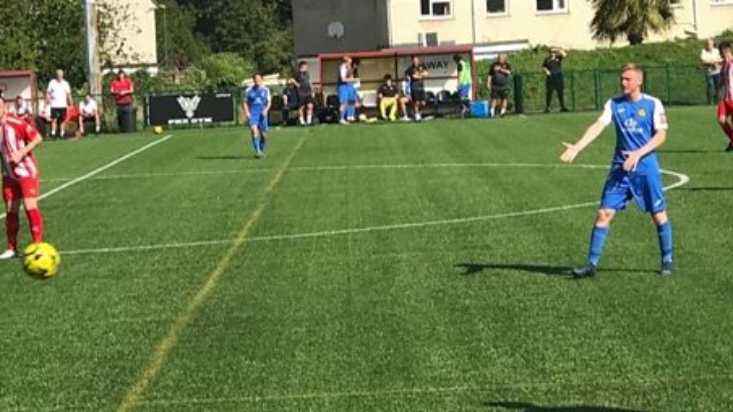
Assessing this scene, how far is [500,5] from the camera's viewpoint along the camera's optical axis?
79.5 m

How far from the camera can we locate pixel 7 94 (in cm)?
5587

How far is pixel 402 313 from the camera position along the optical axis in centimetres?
1427

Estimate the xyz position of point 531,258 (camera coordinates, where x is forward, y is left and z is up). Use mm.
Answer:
(17282, -1641, -524)

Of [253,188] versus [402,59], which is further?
[402,59]

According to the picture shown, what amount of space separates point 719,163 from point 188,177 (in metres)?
9.17

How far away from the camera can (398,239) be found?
1959 centimetres

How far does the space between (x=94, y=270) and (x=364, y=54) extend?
36.8 metres

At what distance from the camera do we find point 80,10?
72143mm

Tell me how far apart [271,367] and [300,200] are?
42.4 ft

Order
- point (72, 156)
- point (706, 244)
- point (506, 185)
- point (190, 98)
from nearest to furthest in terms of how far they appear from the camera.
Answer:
1. point (706, 244)
2. point (506, 185)
3. point (72, 156)
4. point (190, 98)

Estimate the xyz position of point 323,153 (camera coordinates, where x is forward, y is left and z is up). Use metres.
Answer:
(36.17, 0.91, 1.11)

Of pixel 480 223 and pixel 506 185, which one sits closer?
pixel 480 223

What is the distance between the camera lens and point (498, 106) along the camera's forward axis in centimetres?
5097

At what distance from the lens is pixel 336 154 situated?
1394 inches

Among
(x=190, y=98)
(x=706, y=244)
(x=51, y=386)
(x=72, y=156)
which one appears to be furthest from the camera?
(x=190, y=98)

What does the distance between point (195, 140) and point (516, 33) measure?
37.6m

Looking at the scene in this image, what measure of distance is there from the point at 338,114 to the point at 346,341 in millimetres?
39042

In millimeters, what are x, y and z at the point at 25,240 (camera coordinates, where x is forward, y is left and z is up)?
(21247, 4253, -437)

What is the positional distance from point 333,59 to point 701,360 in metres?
43.5

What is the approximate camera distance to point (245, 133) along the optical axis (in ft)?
152

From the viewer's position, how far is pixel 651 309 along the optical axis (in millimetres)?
13919

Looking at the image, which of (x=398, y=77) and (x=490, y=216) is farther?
(x=398, y=77)
